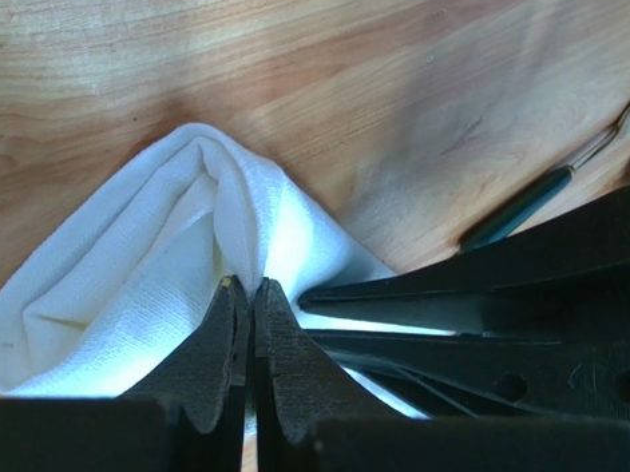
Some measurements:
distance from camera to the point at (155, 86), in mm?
132 mm.
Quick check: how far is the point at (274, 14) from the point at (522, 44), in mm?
130 mm.
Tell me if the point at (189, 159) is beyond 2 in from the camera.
Yes.
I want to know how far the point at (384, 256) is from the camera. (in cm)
27.2 cm.
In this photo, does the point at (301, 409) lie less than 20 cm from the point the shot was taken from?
Yes.
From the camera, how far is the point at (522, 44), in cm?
23.3 cm.
